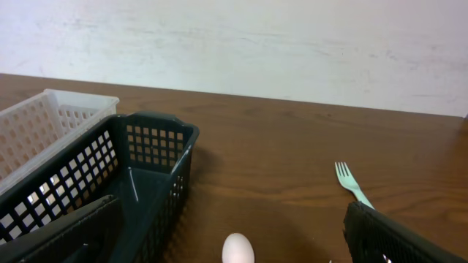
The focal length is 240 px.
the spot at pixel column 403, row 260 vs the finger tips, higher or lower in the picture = lower
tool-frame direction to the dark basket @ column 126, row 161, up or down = down
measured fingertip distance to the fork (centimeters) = 32.7
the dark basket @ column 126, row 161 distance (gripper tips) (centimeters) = 29.8
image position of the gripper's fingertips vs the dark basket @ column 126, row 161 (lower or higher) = lower
